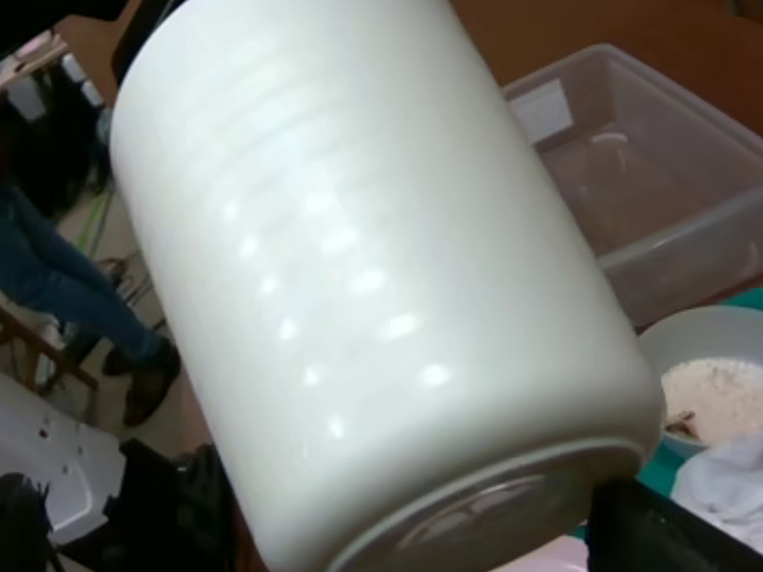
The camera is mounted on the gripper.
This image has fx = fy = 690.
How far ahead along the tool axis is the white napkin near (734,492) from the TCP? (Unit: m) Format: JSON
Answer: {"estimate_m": 0.25}
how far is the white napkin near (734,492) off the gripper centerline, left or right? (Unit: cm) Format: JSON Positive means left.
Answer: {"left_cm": -25}
